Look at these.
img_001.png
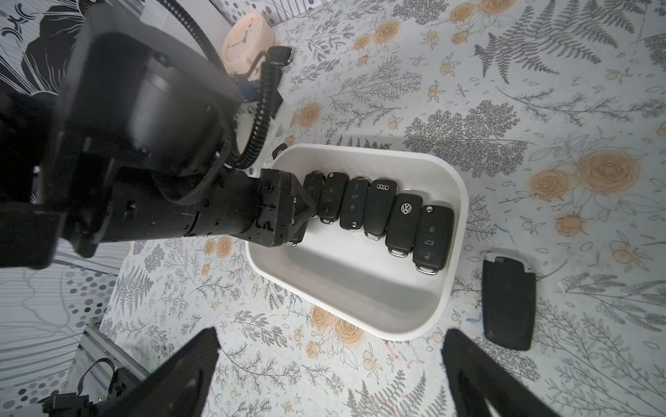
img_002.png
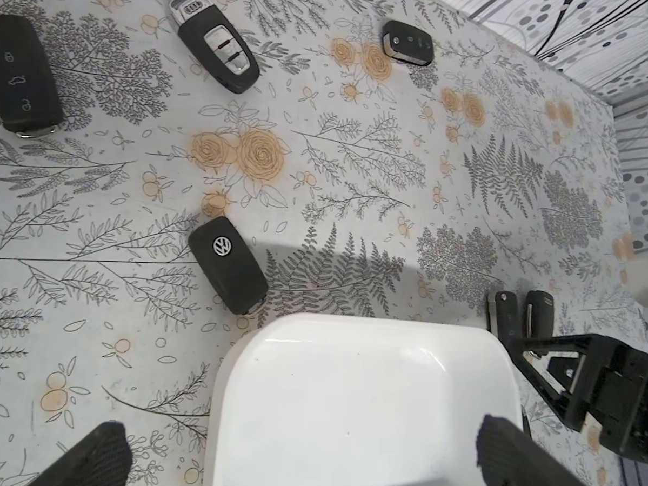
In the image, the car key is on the left.
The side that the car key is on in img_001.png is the right.
